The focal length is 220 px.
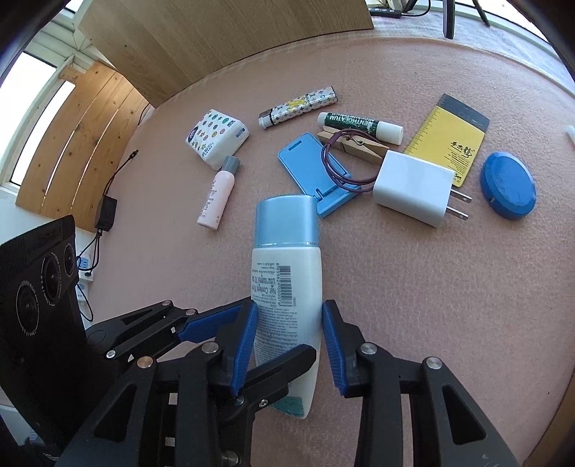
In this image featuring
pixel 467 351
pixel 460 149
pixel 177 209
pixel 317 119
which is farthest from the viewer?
pixel 177 209

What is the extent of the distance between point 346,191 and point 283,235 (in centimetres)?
6.0

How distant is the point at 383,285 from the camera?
0.127 meters

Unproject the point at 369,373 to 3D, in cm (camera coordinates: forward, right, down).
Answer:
(6.8, 2.9, 4.5)

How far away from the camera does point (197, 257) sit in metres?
0.203

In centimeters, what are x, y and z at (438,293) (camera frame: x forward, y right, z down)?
(11.1, 9.1, 2.6)

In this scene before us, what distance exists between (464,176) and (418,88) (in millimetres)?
100

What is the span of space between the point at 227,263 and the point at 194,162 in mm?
150

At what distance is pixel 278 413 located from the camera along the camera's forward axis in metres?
0.135

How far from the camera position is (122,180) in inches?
14.81

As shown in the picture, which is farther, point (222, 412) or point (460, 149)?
point (460, 149)

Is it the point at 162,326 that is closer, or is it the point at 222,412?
the point at 222,412

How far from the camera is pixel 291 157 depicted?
17.3 centimetres

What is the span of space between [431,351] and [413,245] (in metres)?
0.068

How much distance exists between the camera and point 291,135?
18.4 centimetres

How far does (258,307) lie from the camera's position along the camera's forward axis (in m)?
0.120

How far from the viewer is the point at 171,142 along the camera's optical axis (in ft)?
0.976

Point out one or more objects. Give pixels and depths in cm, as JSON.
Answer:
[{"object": "table", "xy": [413, 305], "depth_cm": 11.6}, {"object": "white bottle", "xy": [286, 287], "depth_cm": 11.3}]
